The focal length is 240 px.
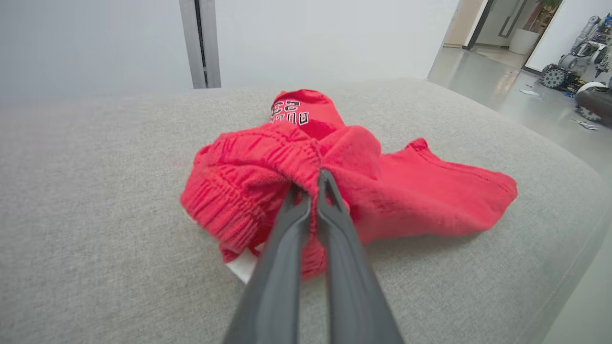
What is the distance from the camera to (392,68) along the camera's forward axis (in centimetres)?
96.7

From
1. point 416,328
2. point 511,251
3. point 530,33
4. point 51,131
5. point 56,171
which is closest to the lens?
point 416,328

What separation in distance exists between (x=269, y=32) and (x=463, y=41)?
13.962ft

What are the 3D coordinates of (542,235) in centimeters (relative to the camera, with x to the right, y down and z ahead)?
(26.2, 7.9, 24.2)

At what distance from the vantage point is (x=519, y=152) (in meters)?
0.362

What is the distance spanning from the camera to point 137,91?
59.0 cm

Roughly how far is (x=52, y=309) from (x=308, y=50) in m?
0.784

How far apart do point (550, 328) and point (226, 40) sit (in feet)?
2.529

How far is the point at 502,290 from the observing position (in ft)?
0.628

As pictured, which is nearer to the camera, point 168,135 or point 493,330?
point 493,330

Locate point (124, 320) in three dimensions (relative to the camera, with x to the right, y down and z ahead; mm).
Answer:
(-105, 91, 129)

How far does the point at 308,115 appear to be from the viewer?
25.4 cm

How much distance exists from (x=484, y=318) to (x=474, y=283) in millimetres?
26

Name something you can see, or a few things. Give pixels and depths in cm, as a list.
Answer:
- shiny floor (525,105): 210.4 cm
- ribbed red fabric (267,172): 9.8 cm

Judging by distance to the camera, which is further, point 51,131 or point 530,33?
point 530,33

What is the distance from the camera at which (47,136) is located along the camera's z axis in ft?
0.764

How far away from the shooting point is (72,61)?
49.3 cm

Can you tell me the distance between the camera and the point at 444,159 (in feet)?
1.002
